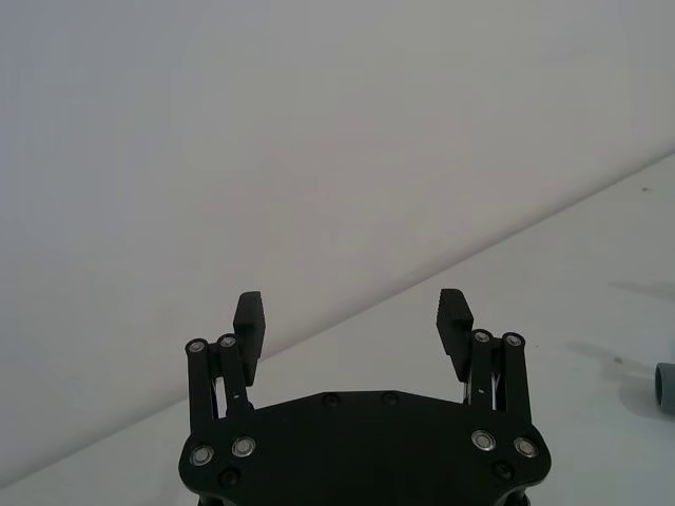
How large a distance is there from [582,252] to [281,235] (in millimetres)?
268

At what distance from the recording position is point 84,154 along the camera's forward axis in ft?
0.81

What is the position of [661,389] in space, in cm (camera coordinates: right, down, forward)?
(18.5, 7.7, 23.4)

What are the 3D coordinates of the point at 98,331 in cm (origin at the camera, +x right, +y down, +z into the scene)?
(-16.9, 5.4, 29.2)

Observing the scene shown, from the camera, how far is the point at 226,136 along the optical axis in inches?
11.10

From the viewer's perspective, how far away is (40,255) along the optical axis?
258mm

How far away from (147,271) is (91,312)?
0.05m

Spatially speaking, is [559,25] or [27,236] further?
[559,25]

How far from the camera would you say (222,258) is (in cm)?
31.0

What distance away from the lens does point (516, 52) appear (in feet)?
1.25

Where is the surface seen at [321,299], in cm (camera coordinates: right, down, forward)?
(-1.3, 4.0, 36.6)

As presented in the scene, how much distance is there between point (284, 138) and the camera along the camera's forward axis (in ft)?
1.00

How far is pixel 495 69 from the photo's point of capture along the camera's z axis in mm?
382

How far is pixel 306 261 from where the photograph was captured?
0.35 metres

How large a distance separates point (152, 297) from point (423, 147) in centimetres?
25.8

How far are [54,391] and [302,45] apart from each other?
0.992 ft

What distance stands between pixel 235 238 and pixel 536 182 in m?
0.34

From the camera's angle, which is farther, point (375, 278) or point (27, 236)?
point (375, 278)

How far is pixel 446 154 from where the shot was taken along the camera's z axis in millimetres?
389

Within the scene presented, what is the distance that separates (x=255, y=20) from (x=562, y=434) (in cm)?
31.2

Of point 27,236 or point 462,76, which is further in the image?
point 462,76
